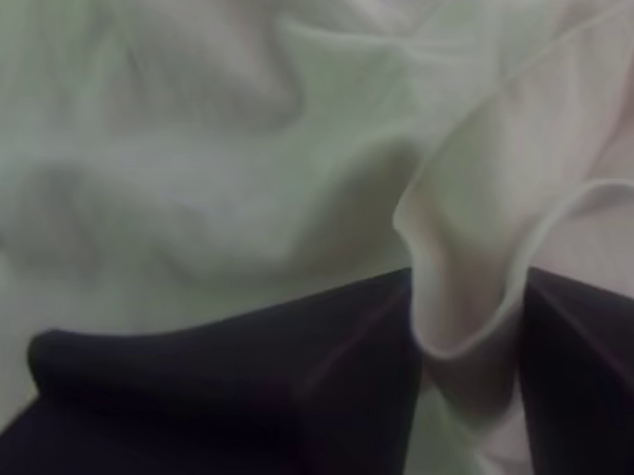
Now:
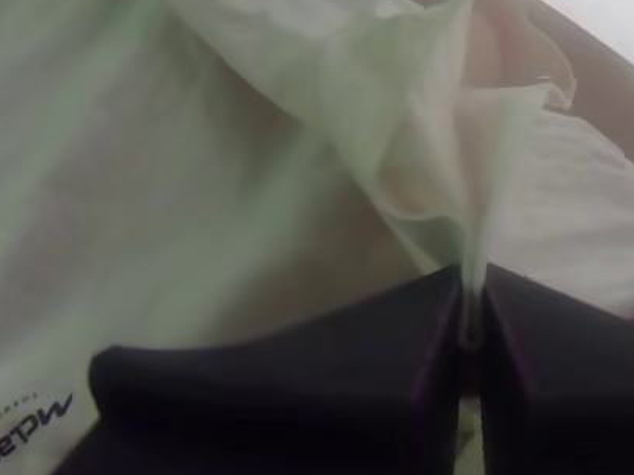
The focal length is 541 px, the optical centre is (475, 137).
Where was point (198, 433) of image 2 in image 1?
on the gripper
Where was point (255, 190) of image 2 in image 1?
hidden
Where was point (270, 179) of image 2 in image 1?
hidden
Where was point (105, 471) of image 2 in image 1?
on the gripper
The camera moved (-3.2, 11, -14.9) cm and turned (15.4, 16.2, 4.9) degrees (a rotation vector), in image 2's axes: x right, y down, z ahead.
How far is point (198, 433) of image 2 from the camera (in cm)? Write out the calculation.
Match in image 1: it moves with the camera, so can't triangulate
Estimated depth ≈ 3.6 cm
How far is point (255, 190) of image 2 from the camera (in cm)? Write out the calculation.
Match in image 1: hidden, so can't triangulate
Estimated depth ≈ 23.3 cm
